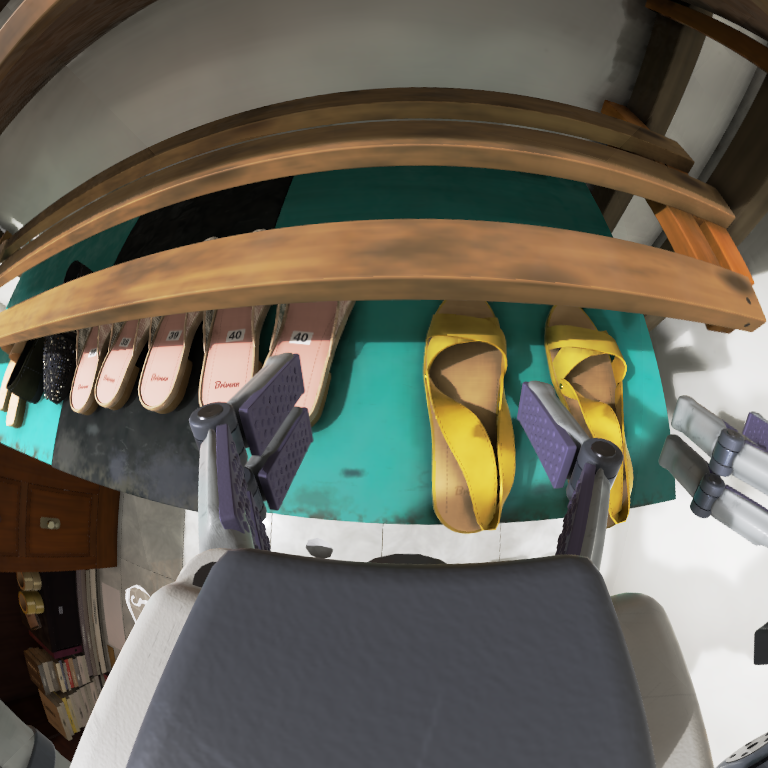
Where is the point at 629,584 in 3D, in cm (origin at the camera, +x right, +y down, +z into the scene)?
(68.1, 55.6, 61.5)

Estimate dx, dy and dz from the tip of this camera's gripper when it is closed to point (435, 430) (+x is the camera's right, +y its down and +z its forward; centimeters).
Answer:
(3.2, 2.8, 14.5)

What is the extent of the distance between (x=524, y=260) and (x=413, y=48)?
44.7 centimetres

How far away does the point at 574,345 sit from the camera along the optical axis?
26.6 centimetres

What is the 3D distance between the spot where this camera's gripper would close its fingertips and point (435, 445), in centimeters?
14.8

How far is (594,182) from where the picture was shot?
209mm

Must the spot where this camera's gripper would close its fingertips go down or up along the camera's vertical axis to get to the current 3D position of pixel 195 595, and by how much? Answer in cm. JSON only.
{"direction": "down", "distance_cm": 2.0}

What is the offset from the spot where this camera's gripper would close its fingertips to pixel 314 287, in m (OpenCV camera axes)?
(-0.049, -0.064, 0.039)

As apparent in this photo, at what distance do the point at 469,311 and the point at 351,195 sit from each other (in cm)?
25.1

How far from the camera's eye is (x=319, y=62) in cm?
32.3

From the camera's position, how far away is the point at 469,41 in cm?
27.9

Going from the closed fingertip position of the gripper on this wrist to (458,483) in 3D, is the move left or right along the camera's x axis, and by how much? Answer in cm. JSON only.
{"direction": "right", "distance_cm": 4.9}

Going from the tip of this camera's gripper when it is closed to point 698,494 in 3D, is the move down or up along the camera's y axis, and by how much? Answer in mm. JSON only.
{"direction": "down", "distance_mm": 45}

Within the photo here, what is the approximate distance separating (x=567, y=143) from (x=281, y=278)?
269mm

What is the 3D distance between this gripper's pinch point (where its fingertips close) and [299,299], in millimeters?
99

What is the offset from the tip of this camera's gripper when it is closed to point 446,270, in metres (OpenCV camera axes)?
(0.020, -0.069, 0.028)

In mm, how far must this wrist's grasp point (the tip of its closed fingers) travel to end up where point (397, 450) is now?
166

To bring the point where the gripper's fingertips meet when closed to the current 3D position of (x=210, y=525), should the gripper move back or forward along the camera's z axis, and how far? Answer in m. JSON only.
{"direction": "back", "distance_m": 0.077}

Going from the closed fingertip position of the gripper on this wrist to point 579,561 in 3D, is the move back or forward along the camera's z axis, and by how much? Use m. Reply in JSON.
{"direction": "back", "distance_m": 0.113}

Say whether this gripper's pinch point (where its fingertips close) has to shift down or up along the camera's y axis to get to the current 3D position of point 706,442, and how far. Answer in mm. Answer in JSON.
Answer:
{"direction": "down", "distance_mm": 18}
